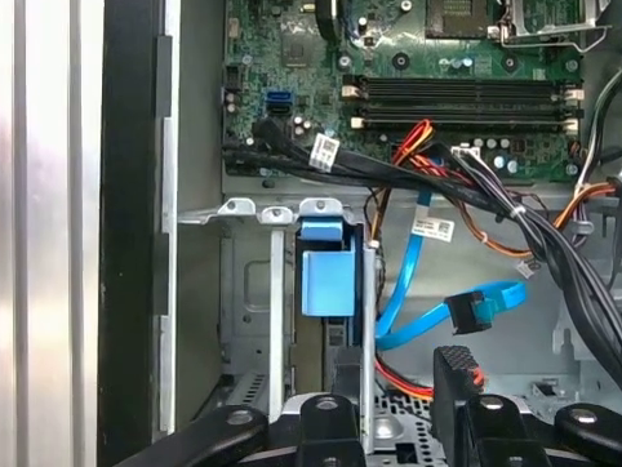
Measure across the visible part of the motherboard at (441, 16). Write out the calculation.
Actual size ≈ 24.1 cm
Endpoints: (227, 10), (579, 20)
Apparent size = sqrt((579 - 227)^2 + (20 - 10)^2) = 352 px
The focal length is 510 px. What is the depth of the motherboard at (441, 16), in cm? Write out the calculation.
Distance from the camera = focal length * actual size / apparent size = 510 * 24.1 / 352 = 34.9 cm
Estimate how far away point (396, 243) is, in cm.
36.2
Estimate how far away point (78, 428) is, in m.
0.365
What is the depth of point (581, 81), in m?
0.366
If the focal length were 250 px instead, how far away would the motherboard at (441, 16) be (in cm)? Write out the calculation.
Distance from the camera = focal length * actual size / apparent size = 250 * 24.1 / 352 = 17.1 cm
